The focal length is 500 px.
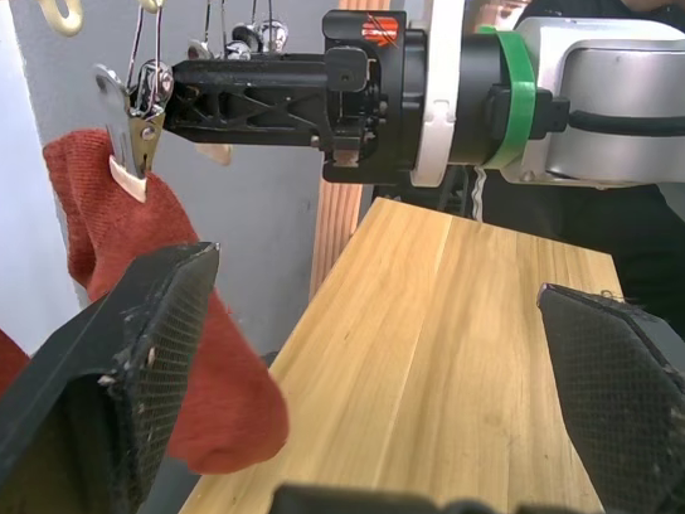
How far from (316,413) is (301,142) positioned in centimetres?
25.8

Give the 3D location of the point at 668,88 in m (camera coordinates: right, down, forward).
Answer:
(0.109, -0.056, 0.164)

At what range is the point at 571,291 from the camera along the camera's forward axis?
0.327 feet

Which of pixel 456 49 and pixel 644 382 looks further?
pixel 456 49

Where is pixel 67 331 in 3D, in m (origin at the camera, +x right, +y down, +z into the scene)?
(-0.037, 0.010, 0.067)

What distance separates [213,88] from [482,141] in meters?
0.095

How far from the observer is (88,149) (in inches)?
6.49

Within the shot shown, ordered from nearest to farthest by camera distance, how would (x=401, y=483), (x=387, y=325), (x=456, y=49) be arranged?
(x=456, y=49)
(x=401, y=483)
(x=387, y=325)

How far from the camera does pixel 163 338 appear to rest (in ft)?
0.235

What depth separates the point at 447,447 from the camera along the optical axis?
15.17 inches

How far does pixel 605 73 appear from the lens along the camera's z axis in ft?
0.541

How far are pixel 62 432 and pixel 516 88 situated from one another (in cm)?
16.0

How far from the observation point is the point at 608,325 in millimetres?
82

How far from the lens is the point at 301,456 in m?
0.349

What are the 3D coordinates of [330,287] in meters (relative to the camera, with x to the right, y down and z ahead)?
(-0.012, 0.031, 0.502)

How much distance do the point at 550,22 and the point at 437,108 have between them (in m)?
0.053

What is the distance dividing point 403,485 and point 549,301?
287 mm

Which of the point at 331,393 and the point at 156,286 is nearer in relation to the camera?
the point at 156,286

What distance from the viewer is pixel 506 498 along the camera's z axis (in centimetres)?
35.5

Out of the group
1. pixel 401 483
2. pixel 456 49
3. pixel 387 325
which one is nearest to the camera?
pixel 456 49

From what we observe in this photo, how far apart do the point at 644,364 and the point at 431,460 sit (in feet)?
1.093

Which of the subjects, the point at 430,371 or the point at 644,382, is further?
the point at 430,371

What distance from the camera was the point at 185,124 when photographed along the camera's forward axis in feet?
0.571
